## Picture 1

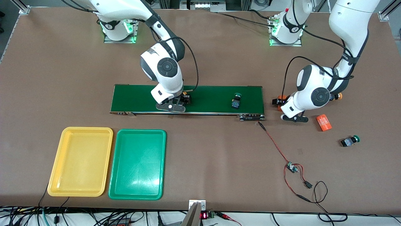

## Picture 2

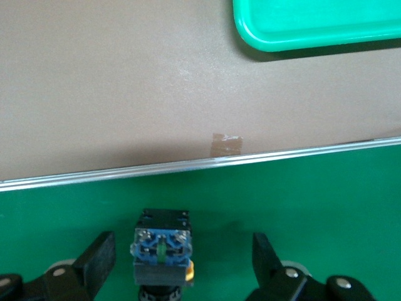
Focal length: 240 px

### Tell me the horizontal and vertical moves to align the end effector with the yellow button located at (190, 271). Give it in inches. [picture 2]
right by 0.1 inches; down by 0.3 inches

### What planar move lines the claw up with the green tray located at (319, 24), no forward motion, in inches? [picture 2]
right by 4.7 inches; up by 6.6 inches

